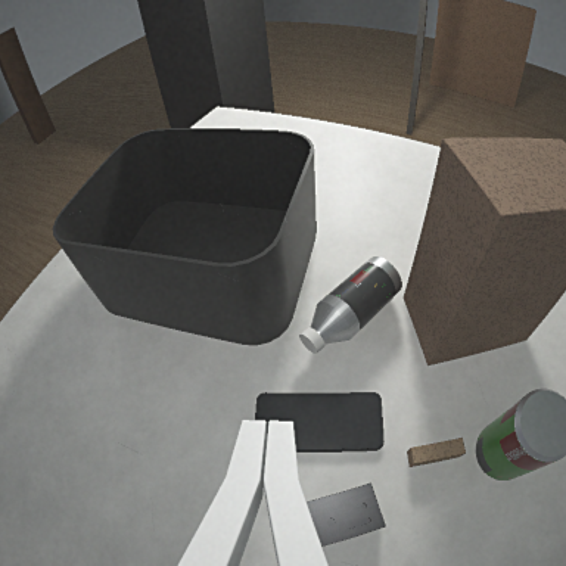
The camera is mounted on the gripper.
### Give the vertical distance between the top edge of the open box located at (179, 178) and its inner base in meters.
0.152 m

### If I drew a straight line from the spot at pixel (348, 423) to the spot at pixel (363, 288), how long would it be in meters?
0.160 m

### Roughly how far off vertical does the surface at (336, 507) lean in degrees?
90 deg

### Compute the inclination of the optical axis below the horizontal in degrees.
52 deg

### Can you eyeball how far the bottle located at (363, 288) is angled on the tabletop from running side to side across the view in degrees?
42 deg

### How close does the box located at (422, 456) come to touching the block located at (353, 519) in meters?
0.051 m

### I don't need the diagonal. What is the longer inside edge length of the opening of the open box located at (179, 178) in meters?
0.305 m

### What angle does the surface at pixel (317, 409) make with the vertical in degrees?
90 deg

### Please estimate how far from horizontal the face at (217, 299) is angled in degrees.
90 deg

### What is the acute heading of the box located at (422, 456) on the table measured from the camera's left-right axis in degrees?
3 deg

